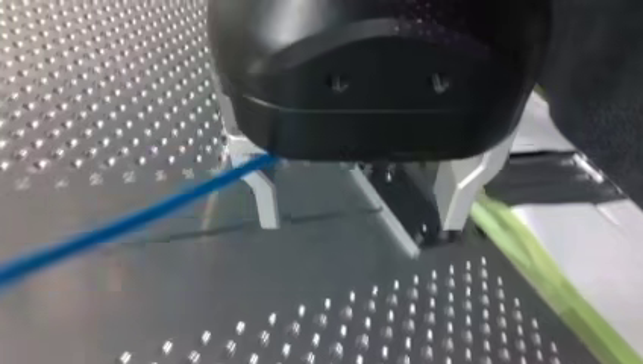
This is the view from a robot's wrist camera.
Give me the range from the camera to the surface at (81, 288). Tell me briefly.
Maybe 23.9 cm.
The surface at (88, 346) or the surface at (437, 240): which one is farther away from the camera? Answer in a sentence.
The surface at (437, 240) is deeper.
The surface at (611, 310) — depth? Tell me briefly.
40.1 cm from the camera.
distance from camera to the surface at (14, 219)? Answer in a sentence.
Its depth is about 25.4 cm.
